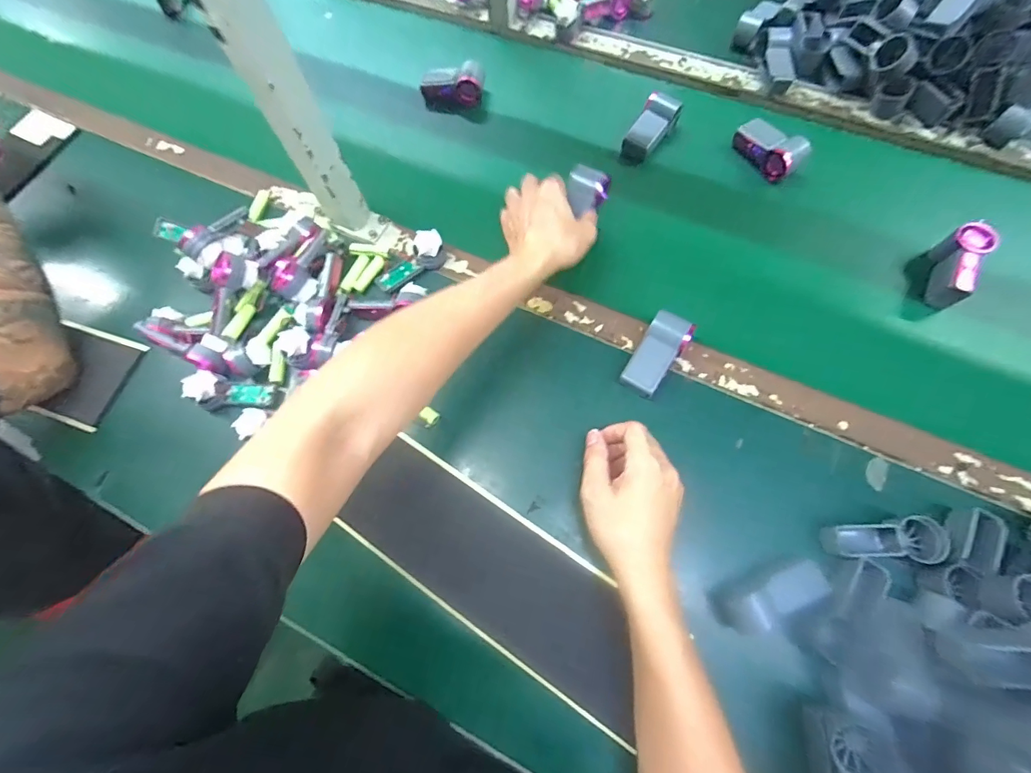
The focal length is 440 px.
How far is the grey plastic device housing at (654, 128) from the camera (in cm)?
60.5
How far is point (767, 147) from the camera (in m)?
0.566
